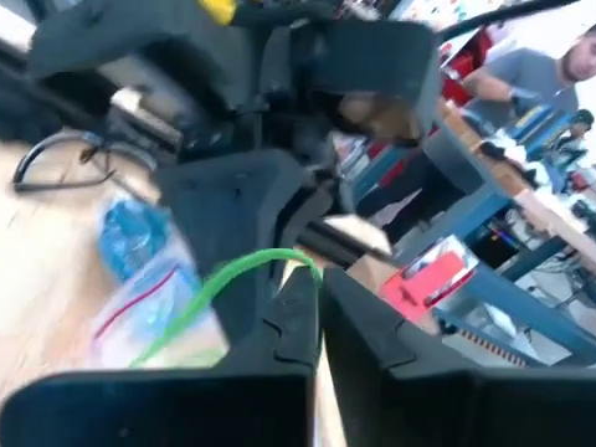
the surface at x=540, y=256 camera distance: 246.4 centimetres
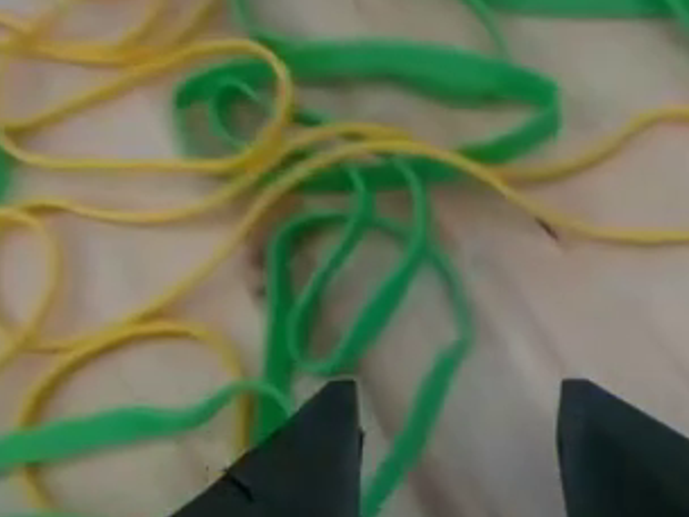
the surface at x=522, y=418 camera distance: 12.3 centimetres
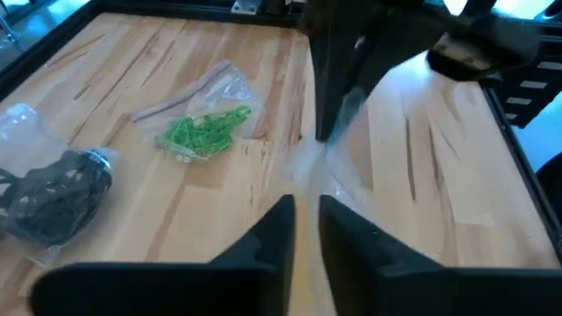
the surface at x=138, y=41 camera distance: 53.6 centimetres
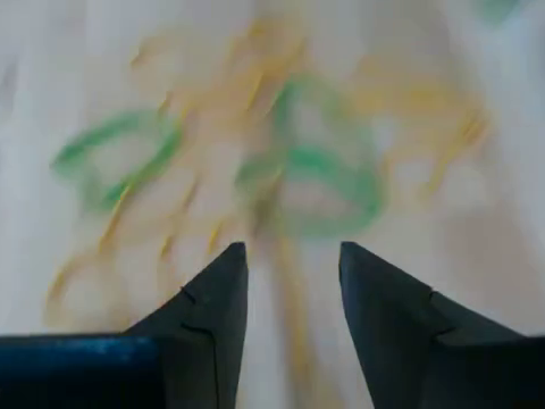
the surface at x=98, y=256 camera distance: 18.2 centimetres
